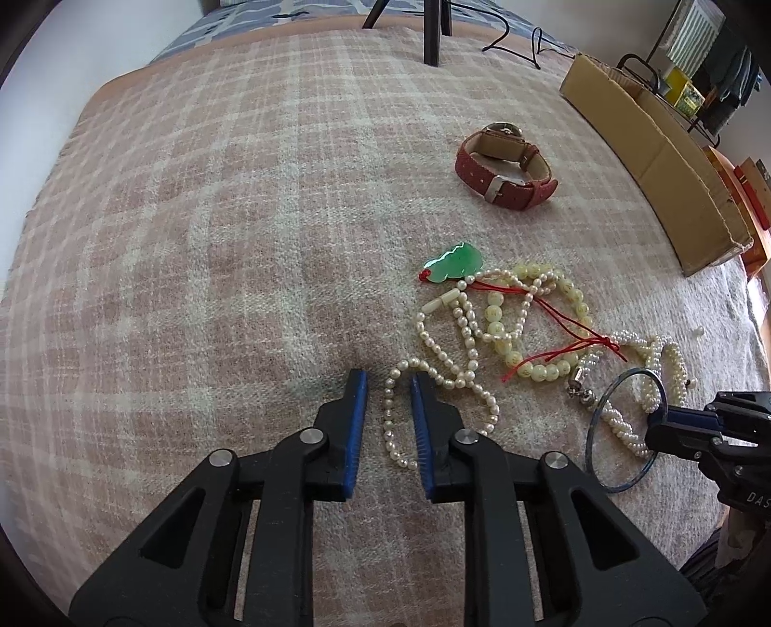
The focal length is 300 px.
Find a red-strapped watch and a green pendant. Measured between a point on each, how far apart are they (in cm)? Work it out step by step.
Red-strapped watch: at (501, 163), depth ≈ 17.1 cm
Green pendant: at (456, 263), depth ≈ 13.6 cm
Offset across the image ≈ 8.5 cm
Depth offset = 17.1 − 13.6 = 3.5 cm
Total distance = √(offset across the image² + depth offset²) = √(8.5² + 3.5²) = 9.2 cm
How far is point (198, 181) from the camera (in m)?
0.145
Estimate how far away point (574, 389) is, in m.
0.116
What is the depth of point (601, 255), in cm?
15.1
